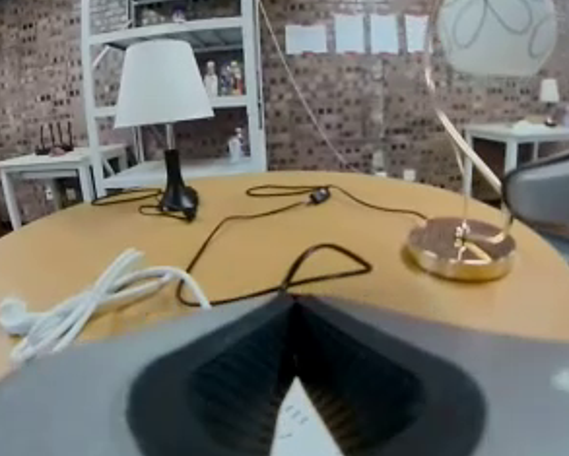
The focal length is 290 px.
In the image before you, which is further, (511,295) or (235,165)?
(235,165)

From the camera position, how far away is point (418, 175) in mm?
2038

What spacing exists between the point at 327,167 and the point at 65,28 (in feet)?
7.173

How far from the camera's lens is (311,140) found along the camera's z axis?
188.7cm

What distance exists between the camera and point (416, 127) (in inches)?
74.29

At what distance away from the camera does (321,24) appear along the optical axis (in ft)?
5.118

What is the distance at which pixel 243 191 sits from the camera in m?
0.718

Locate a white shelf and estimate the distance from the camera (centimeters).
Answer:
(183, 32), 113.5 centimeters

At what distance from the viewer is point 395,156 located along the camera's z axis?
1.966 meters

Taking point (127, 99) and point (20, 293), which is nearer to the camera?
point (20, 293)

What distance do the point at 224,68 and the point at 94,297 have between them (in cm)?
144.8

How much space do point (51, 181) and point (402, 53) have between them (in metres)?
2.723

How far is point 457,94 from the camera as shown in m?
1.799

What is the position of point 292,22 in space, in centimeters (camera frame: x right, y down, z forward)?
(5.8, -130.4, 154.6)

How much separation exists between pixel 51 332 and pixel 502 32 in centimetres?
48.9

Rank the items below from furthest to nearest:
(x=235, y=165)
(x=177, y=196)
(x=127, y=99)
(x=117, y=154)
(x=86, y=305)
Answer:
(x=117, y=154)
(x=235, y=165)
(x=177, y=196)
(x=127, y=99)
(x=86, y=305)

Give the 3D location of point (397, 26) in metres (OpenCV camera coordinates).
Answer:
(0.791, -1.327, 1.579)

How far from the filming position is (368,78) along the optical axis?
5.669 feet
